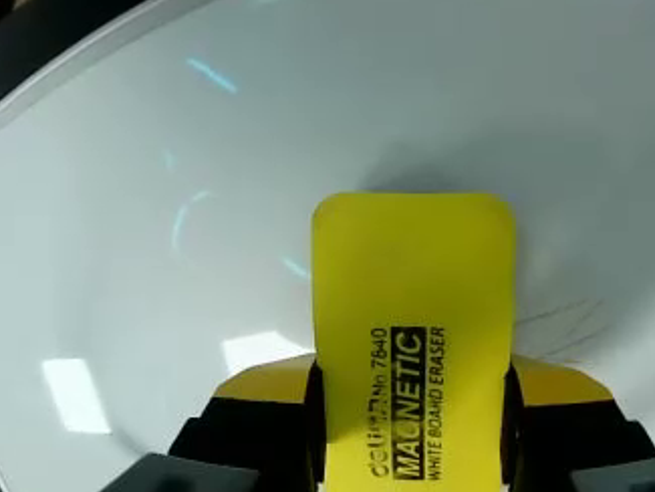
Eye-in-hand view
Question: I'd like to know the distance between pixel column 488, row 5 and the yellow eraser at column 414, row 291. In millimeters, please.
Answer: approximately 92 millimeters

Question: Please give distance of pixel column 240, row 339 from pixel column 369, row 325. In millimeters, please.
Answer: approximately 62 millimeters

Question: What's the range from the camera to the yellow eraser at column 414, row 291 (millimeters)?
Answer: approximately 91 millimeters

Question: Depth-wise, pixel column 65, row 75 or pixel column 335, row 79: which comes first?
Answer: pixel column 335, row 79

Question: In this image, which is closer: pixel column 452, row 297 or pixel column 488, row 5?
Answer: pixel column 452, row 297

